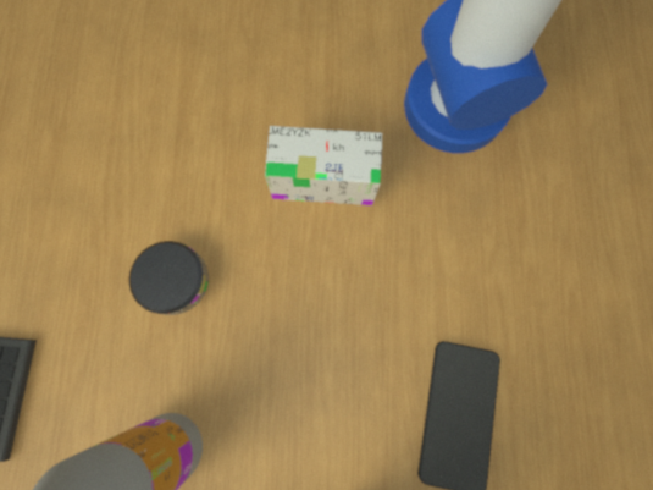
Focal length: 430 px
**From where this photo was taken, how far away is the can near (169, 277)?**
Approx. 19.5 in

**Say the depth of point (443, 478).**
Approx. 18.9 in

**Of the phone near (459, 418) and point (27, 21), which sits deeper in the scene?**
Point (27, 21)

**More than 40 in between the camera and the box near (324, 165)? True or false?**
False

**More than 30 in between the camera and point (173, 268)? True or false?**
False

**In this picture, how far from the camera is point (497, 113)?**
Approx. 19.5 in

